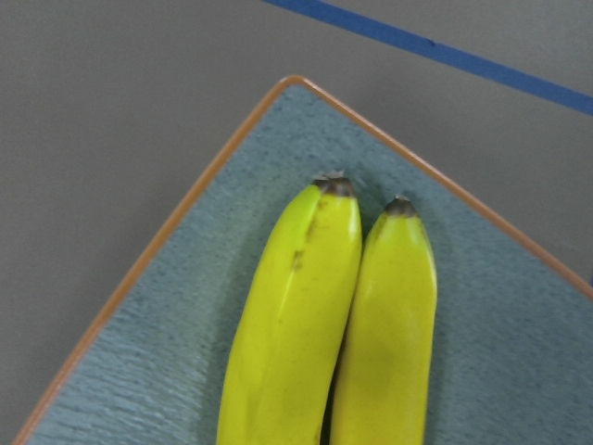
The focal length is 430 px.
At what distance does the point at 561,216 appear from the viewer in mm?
246

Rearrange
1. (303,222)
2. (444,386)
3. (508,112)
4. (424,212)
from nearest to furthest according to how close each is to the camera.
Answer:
(303,222) < (424,212) < (444,386) < (508,112)

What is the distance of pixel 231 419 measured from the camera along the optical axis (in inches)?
6.24

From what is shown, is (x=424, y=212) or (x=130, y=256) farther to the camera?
(x=130, y=256)

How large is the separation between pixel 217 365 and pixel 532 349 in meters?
0.140

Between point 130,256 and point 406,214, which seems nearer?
point 406,214

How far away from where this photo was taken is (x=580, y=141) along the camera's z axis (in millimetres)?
246

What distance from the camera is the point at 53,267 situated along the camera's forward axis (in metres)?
0.217

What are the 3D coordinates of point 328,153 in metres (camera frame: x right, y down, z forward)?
(0.013, -0.028, 0.173)

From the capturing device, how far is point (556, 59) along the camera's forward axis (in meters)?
0.243

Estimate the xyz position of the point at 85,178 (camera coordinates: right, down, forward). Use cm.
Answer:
(-10.7, -2.3, 21.8)

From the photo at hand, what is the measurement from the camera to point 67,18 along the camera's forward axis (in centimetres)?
21.5

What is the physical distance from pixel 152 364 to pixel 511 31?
0.826ft

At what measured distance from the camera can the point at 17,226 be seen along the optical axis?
0.215m

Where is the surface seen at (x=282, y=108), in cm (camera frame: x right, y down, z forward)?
(-0.5, -4.4, 16.3)

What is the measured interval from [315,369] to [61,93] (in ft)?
0.598

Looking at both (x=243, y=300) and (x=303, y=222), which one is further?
(x=243, y=300)

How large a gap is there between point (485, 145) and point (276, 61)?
0.407 ft

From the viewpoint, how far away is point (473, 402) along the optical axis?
0.200 metres

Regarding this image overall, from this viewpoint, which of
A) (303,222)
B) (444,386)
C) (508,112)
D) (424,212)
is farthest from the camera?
(508,112)

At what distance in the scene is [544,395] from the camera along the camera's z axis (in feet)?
0.635

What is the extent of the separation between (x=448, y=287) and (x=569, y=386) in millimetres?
69

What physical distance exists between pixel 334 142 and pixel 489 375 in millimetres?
129
